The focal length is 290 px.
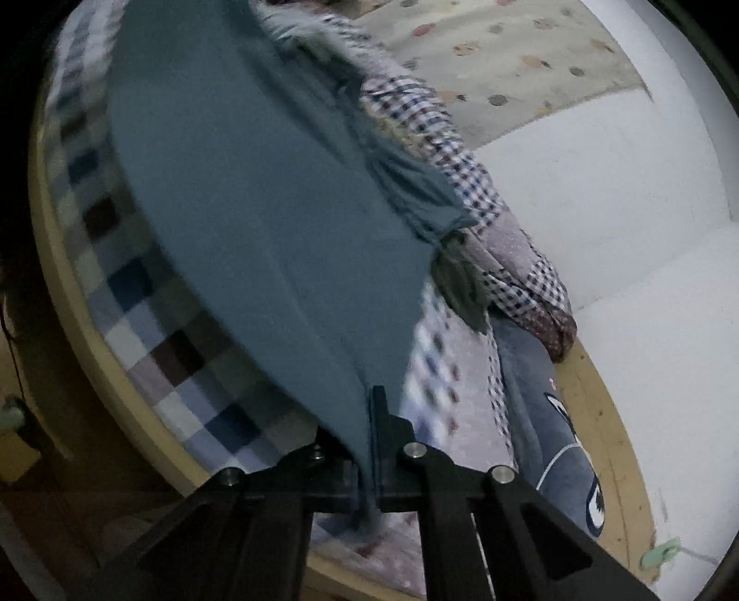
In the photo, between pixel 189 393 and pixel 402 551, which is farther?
pixel 402 551

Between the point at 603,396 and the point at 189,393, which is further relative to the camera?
the point at 603,396

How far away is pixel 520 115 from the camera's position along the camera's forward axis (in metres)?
1.000

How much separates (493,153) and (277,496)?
1.556 m

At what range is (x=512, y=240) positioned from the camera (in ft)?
3.016

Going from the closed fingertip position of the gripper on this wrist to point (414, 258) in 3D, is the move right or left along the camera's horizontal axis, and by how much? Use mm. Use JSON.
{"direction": "right", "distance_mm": 63}

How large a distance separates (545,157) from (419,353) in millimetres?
1463

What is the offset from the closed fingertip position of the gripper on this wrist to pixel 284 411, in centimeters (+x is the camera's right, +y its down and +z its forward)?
(-4.7, 1.5, 2.4)

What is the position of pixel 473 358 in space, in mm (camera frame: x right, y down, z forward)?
(224, 78, 558)

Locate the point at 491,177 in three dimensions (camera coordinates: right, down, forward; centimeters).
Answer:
(64.0, -72.6, 121.0)

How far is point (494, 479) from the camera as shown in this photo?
0.210ft

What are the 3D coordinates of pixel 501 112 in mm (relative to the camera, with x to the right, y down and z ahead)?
(689, -1053, 1026)

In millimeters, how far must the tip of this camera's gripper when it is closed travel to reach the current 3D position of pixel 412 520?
146

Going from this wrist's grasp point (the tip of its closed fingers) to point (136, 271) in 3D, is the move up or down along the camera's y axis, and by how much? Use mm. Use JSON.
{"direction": "up", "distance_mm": 63}

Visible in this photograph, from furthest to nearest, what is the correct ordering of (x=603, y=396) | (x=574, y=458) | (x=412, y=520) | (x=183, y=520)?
(x=603, y=396), (x=574, y=458), (x=412, y=520), (x=183, y=520)

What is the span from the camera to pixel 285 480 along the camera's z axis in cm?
6.8

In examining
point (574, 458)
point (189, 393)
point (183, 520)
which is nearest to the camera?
point (183, 520)

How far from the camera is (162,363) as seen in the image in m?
0.121

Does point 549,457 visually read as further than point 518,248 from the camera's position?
No

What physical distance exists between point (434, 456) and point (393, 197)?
42.4 cm

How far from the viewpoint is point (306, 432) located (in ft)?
0.517

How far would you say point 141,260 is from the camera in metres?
0.117

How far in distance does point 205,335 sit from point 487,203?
0.998 m

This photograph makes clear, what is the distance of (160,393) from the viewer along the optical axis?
11.9cm

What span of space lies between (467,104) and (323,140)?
1.319m

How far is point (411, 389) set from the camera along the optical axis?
0.732 feet

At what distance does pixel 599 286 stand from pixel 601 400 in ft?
2.776
